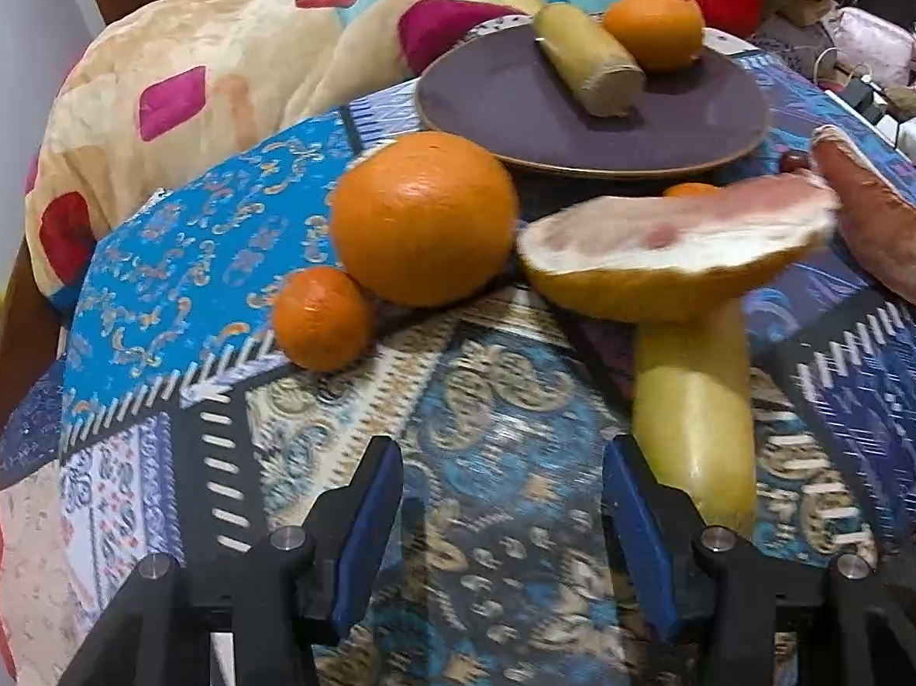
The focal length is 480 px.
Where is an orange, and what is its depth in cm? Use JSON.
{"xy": [423, 220], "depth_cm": 14.5}
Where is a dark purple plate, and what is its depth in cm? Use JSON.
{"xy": [492, 90], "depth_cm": 25.2}
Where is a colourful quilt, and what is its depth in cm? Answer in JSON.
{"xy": [216, 66], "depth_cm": 39.7}
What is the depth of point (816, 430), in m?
0.134
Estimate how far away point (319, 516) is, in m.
0.082
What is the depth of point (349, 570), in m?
0.071
